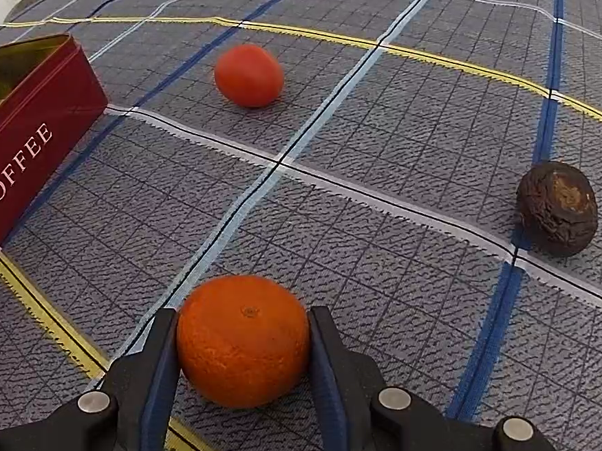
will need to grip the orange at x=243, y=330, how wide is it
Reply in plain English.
It's about 1.4 in across.
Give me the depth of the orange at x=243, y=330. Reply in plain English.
About 4.0 in from the camera.
